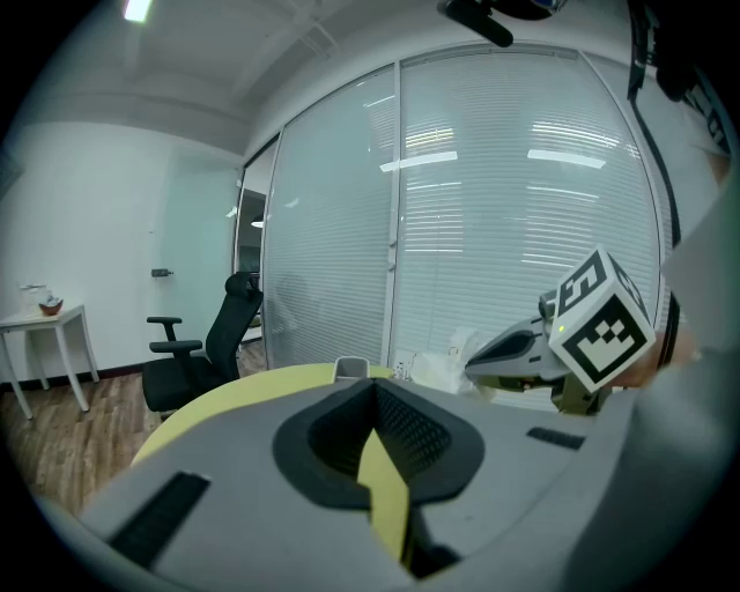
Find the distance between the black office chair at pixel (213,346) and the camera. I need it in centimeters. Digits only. 89
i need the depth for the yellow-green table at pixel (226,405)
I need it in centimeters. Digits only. 32
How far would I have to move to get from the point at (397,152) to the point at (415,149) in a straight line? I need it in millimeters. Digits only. 79
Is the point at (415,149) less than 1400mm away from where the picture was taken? yes
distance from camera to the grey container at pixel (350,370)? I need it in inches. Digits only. 19
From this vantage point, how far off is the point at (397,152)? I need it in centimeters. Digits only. 62
